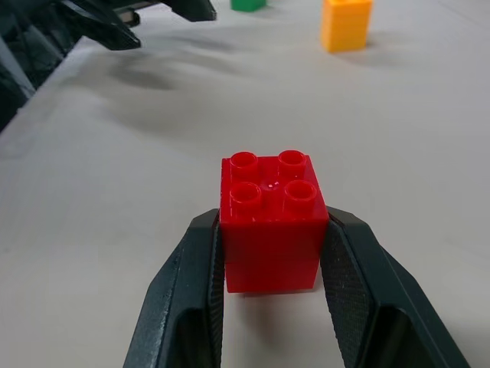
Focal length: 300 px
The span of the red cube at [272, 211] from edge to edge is 1.1 inches.
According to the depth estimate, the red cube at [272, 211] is 3.3 inches from the camera.
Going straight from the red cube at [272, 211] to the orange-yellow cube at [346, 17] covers 8.5 inches.
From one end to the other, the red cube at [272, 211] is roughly 1.8 inches.
